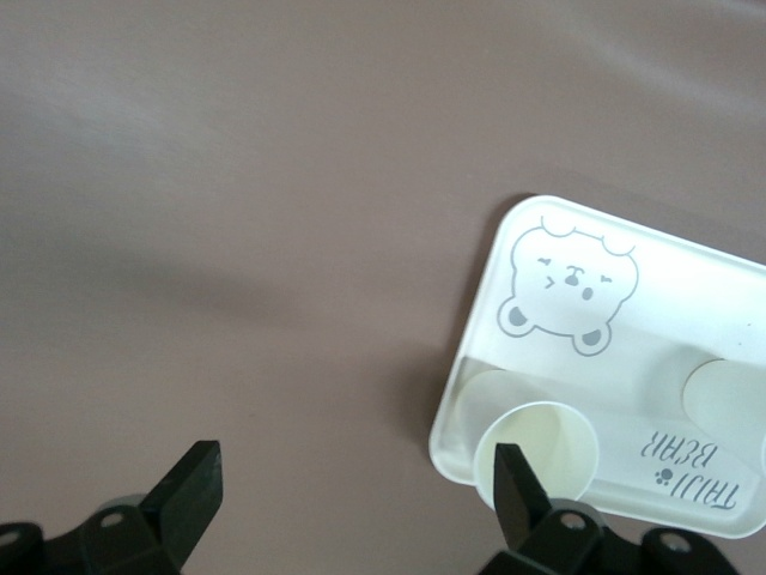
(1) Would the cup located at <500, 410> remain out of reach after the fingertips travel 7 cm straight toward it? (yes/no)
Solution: yes
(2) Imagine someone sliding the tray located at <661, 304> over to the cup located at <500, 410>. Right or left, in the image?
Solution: left
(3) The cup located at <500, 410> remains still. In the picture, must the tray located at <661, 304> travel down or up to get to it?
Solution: down
